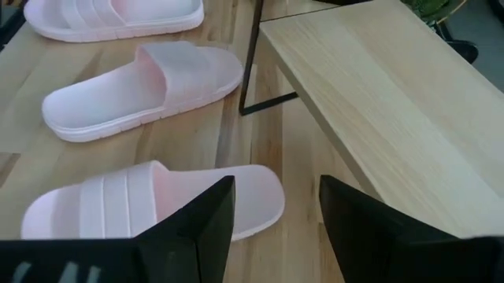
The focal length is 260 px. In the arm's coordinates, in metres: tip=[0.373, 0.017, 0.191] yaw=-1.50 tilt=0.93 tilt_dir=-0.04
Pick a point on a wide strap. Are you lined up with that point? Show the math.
Wide strap: pixel (183, 62)
Spot straight below the gripper: (238, 255)
Gap right in the image ≈ -0.087 m
Gap up in the image ≈ 0.214 m
Image right, in the arm's axes = (cos(yaw), sin(yaw)) = (cos(-1.50), sin(-1.50)) = (0.071, -0.997)
Image up, in the arm's axes = (-sin(yaw), cos(yaw)) = (0.997, 0.071)
Move = gap right × image right + gap up × image up = -0.087 × (0.071, -0.997) + 0.214 × (0.997, 0.071) = (0.207, 0.102) m
Target = tip + move = (0.373, 0.017) + (0.207, 0.102) = (0.580, 0.119) m
Length of the move = √(0.207² + 0.102²) = 0.231 m
Lined up (within 0.02 m)? 0.231 ≥ 0.02, so no
